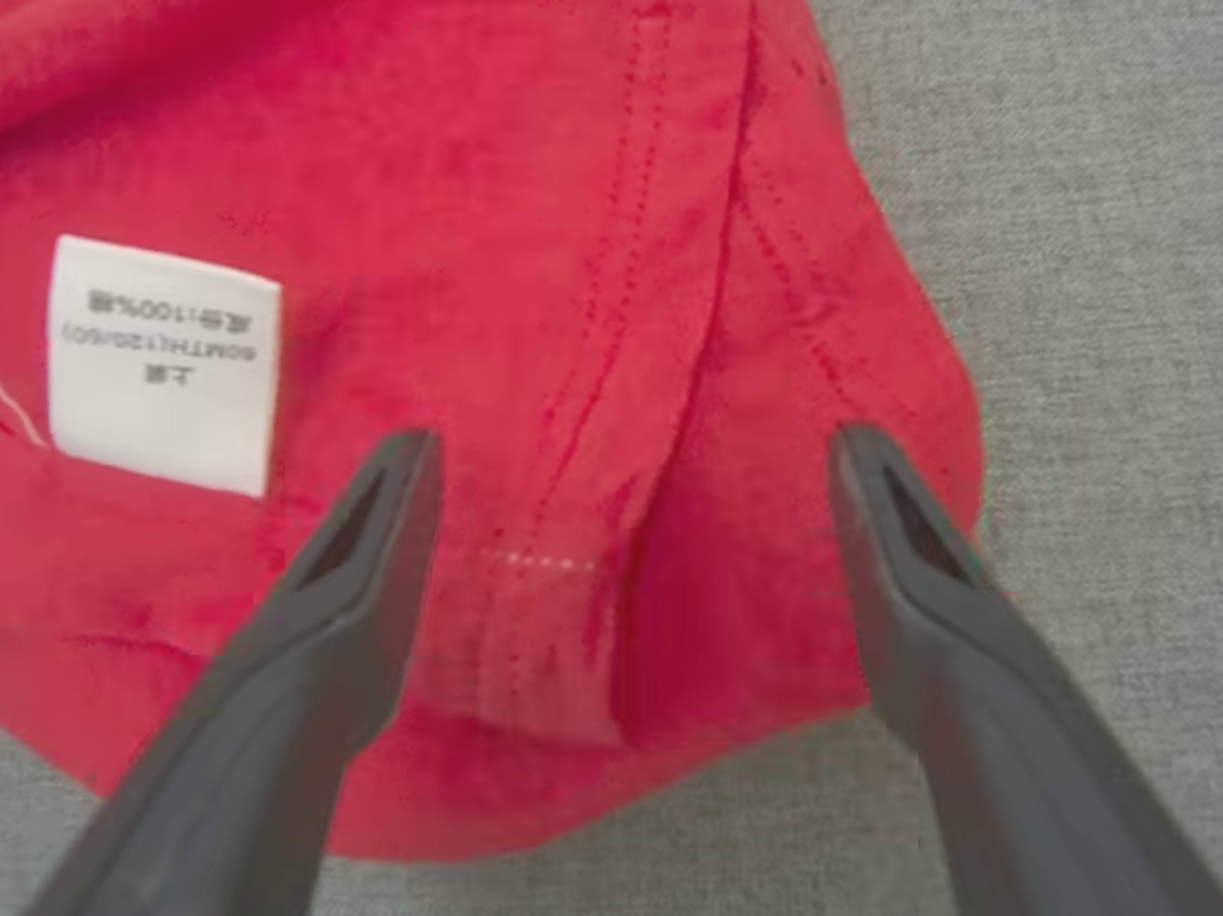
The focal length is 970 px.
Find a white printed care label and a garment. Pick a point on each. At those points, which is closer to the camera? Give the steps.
White printed care label: at (159, 317), depth ≈ 13.1 cm
Garment: at (396, 64), depth ≈ 15.6 cm
Comparison: 13.1 < 15.6
Closer: white printed care label
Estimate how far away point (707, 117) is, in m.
0.149
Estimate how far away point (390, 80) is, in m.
0.155
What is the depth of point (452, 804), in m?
0.132
